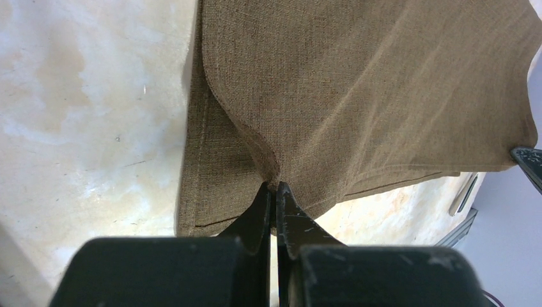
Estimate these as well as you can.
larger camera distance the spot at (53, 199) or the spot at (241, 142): the spot at (241, 142)
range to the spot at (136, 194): 148 millimeters
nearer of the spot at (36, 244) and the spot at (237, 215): the spot at (36, 244)
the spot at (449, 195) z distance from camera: 508 millimeters
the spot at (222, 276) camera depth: 31 millimeters
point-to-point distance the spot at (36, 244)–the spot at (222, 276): 146 millimeters
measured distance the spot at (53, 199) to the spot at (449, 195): 574 millimeters
